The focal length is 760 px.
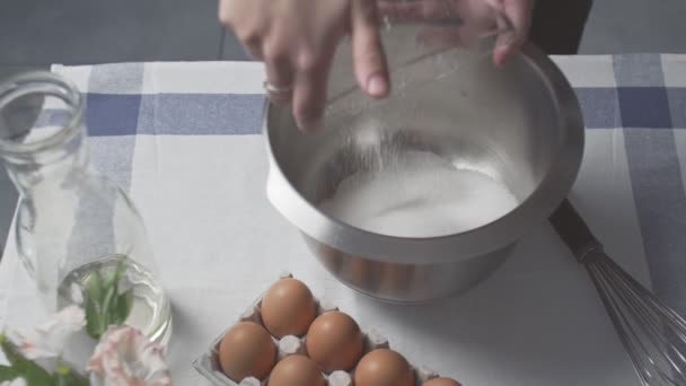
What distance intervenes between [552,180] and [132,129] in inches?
16.6

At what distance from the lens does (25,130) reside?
691 mm

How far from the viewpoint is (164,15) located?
1484 mm

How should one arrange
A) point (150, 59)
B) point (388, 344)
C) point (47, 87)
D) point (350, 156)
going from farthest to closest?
point (150, 59)
point (350, 156)
point (388, 344)
point (47, 87)

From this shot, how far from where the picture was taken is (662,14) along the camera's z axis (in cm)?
147

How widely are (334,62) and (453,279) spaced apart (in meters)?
0.21

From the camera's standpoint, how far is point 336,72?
0.64m

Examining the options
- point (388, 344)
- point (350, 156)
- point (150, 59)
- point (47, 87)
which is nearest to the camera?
point (47, 87)

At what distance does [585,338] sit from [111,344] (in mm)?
390

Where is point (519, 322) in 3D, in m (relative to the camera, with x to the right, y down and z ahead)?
(0.15, 0.11, 0.63)

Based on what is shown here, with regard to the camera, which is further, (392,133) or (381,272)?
(392,133)

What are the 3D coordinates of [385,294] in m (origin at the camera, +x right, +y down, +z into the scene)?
(0.03, 0.08, 0.59)

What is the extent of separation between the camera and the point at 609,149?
0.74 metres

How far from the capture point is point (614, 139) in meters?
0.75

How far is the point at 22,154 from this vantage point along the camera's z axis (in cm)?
46

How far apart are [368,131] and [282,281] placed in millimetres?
188

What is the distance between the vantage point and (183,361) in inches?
23.8

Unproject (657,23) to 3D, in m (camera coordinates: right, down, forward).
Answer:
(0.60, -0.33, 1.45)

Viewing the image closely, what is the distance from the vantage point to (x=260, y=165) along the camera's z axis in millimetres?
730

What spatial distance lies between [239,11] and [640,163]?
412mm

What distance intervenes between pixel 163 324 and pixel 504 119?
345 mm

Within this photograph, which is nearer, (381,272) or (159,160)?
(381,272)

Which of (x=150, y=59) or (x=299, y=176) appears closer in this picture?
(x=299, y=176)
